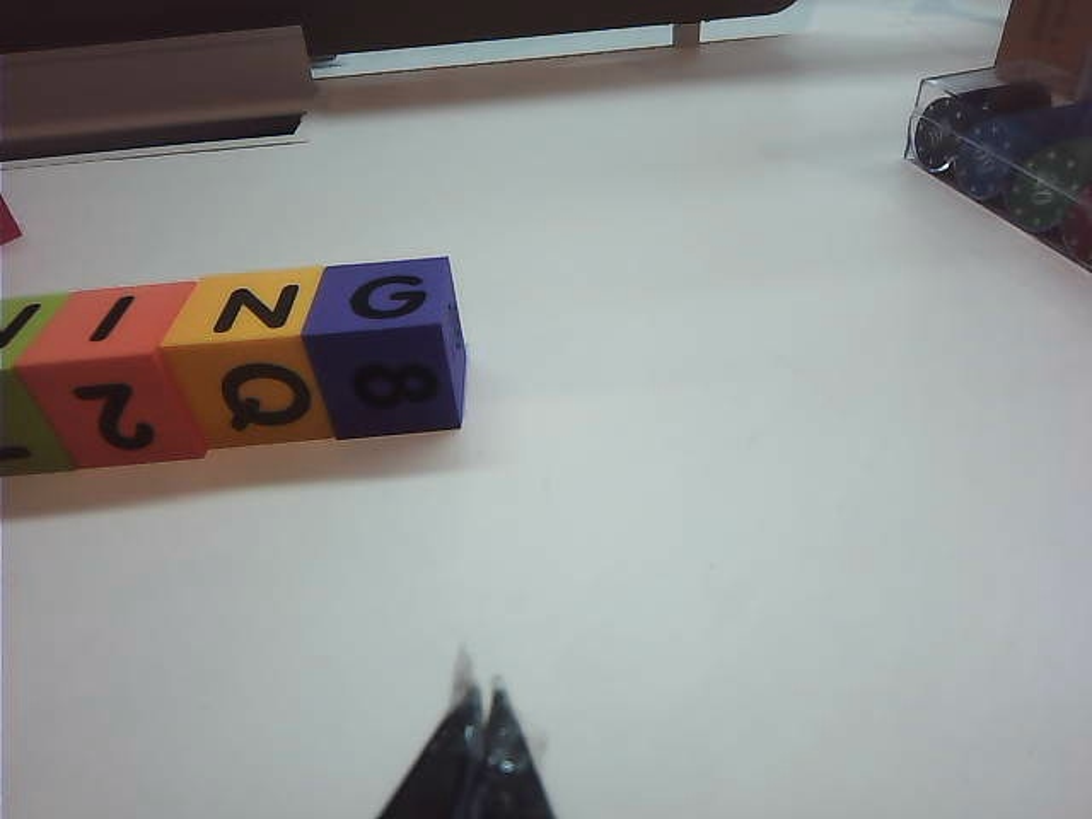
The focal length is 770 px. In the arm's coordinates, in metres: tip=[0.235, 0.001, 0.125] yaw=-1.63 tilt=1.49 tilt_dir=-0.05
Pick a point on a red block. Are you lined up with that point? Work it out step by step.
Red block: pixel (96, 374)
Going straight down, the gripper lands: below the picture
Offset right in the picture ≈ -0.173 m
Offset up in the picture ≈ 0.183 m
Picture right, in the arm's axes = (cos(yaw), sin(yaw)) = (cos(-1.63), sin(-1.63)) = (-0.059, -0.998)
Picture up, in the arm's axes = (-sin(yaw), cos(yaw)) = (0.998, -0.059)
Move = offset right * picture right + offset up * picture up = -0.173 * (-0.059, -0.998) + 0.183 * (0.998, -0.059) = (0.193, 0.162) m
Target = tip + move = (0.235, 0.001) + (0.193, 0.162) = (0.428, 0.163) m
Distance to move = sqrt(0.193^2 + 0.162^2) = 0.252 m
Lined up (within 0.02 m)? 0.252 >= 0.02, so no
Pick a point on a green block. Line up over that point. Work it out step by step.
Green block: pixel (31, 447)
Going straight down, the gripper lands: below the picture
Offset right in the picture ≈ -0.211 m
Offset up in the picture ≈ 0.179 m
Picture right, in the arm's axes = (cos(yaw), sin(yaw)) = (cos(-1.63), sin(-1.63)) = (-0.059, -0.998)
Picture up, in the arm's axes = (-sin(yaw), cos(yaw)) = (0.998, -0.059)
Move = offset right * picture right + offset up * picture up = -0.211 * (-0.059, -0.998) + 0.179 * (0.998, -0.059) = (0.191, 0.200) m
Target = tip + move = (0.235, 0.001) + (0.191, 0.200) = (0.426, 0.201) m
Distance to move = sqrt(0.191^2 + 0.200^2) = 0.277 m
Lined up before moving (within 0.02 m)? 0.277 >= 0.02, so no
